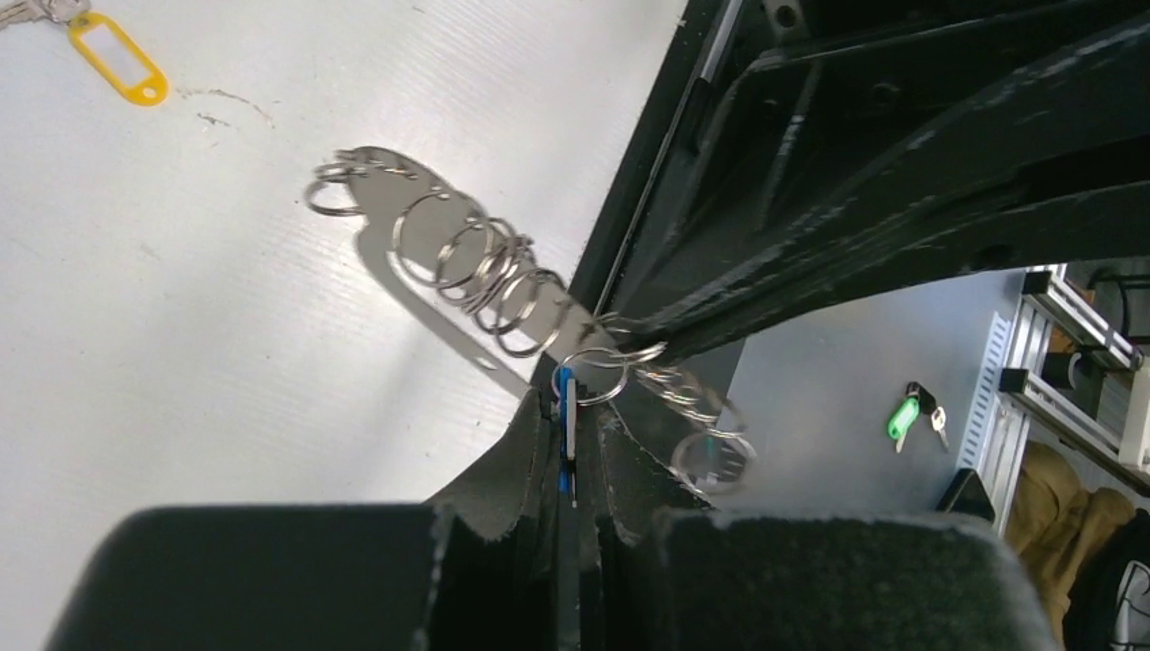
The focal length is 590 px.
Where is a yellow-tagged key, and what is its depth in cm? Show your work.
Pixel: (102, 41)
Endpoints: (102, 75), (134, 43)
Size in pixels = √((134 − 102)² + (75 − 43)²) = 45 px
Physical size ≈ 2.3 cm
Depth = focal length × physical size ÷ size in pixels = 590 × 2.3 ÷ 45 = 30.2 cm
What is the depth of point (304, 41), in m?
0.340
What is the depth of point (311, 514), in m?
0.032
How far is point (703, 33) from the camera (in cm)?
47.7
